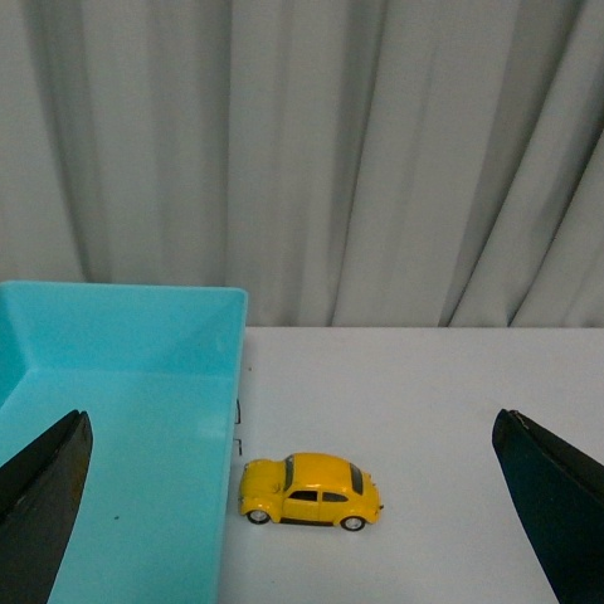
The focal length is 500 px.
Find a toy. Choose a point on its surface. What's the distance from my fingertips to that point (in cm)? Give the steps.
Where the fingertips would meet: pixel (284, 415), depth ≈ 10.2 cm
Toy: pixel (311, 490), depth ≈ 36.0 cm
Ahead = object depth - fingertip depth = 36.0 - 10.2 = 25.8 cm
Right of the fingertips ≈ 4.2 cm
Down from the fingertips ≈ 10.9 cm
Straight-line distance = sqrt(ahead^2 + right^2 + down^2) = sqrt(25.8^2 + 4.2^2 + 10.9^2) = 28.3 cm
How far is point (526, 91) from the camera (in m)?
0.47
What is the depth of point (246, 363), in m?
0.54
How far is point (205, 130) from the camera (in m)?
0.49
